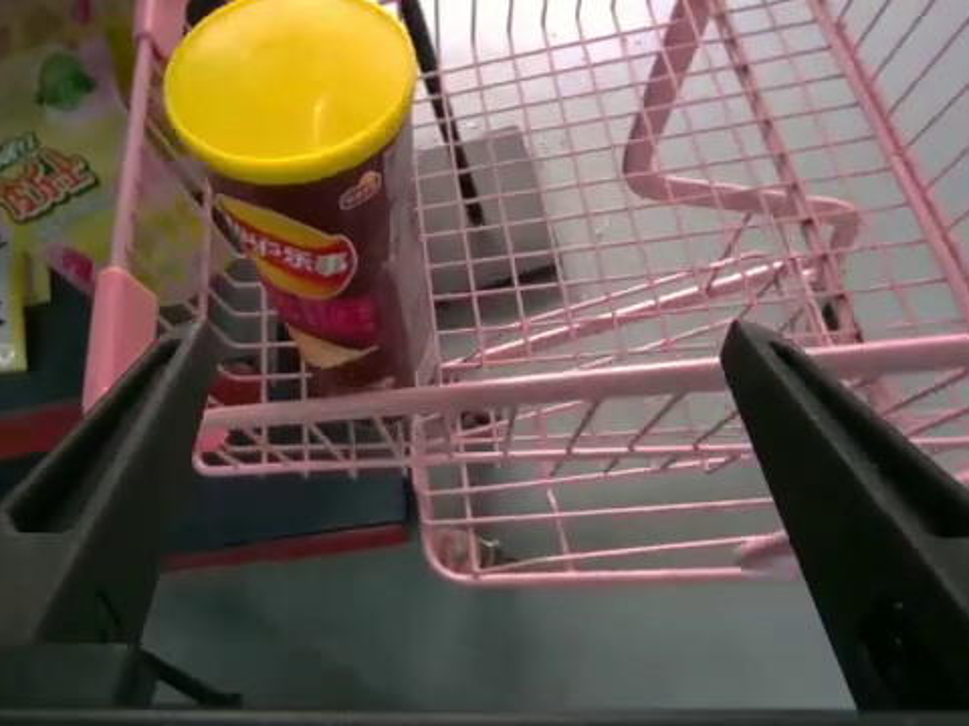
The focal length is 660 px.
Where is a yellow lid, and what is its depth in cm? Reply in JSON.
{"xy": [289, 69], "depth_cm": 18.0}
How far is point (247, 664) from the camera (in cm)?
91.1
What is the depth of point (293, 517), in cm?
85.0
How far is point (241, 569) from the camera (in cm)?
95.5
